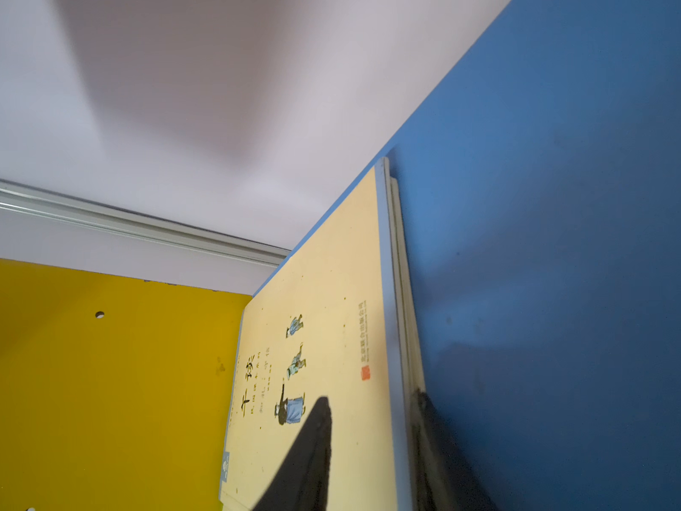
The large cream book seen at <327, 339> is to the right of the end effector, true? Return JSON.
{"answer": false}

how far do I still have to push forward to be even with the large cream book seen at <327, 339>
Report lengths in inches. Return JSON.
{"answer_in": 2.0}

